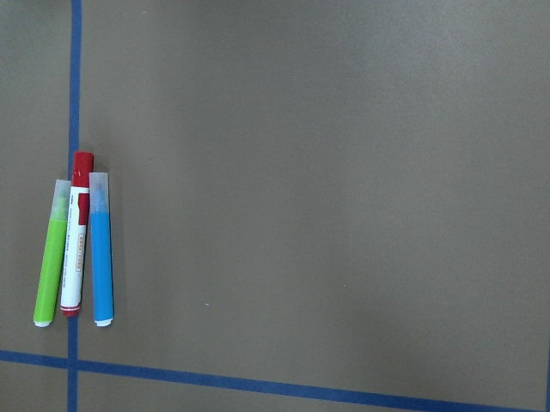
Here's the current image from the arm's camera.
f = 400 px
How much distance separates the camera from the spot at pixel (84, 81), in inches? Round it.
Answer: About 14 inches.
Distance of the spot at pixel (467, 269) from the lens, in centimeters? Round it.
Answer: About 30 centimeters.
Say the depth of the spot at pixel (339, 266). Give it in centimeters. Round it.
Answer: About 32 centimeters.
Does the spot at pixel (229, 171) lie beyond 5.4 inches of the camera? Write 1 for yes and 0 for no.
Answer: 1
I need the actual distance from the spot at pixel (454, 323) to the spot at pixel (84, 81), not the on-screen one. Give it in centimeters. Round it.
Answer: About 37 centimeters.
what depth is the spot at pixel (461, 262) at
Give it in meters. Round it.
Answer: About 0.30 meters.
